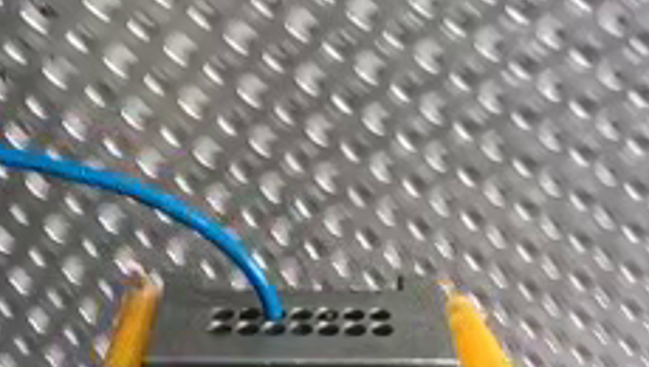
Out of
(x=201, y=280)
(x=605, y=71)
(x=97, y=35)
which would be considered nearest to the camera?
(x=97, y=35)

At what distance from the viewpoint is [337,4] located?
262mm

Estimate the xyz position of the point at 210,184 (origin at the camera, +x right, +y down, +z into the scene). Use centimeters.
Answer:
(-3.9, 0.0, 28.9)

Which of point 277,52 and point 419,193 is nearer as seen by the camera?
point 277,52

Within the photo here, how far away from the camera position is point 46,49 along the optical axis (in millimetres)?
260

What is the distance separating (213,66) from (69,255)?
8.9 cm

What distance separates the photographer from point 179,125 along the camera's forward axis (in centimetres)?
27.7

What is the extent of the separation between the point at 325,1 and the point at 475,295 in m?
0.13

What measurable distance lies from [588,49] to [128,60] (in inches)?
5.77

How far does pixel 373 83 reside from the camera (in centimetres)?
27.6

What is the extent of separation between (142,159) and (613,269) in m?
0.18

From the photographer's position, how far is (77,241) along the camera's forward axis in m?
0.30

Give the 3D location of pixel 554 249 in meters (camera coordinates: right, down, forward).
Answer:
(0.085, 0.025, 0.317)

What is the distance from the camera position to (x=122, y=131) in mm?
276

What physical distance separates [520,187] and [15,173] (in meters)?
0.17

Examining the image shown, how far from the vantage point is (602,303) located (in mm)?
332

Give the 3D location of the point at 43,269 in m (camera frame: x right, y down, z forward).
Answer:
(-0.101, 0.031, 0.301)

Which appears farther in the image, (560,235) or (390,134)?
(560,235)

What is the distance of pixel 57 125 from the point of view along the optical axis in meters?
0.27

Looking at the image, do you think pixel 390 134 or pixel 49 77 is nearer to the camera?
pixel 49 77

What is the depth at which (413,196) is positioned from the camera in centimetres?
30.0

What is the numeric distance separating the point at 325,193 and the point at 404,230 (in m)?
0.03

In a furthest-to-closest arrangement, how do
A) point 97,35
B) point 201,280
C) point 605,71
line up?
point 201,280
point 605,71
point 97,35
